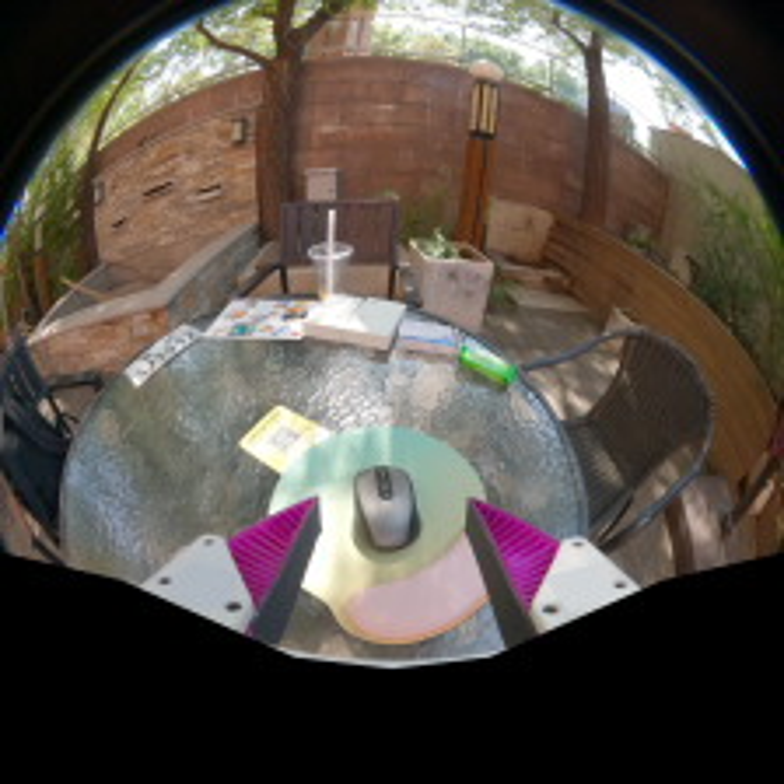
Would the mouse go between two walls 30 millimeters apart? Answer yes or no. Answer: no
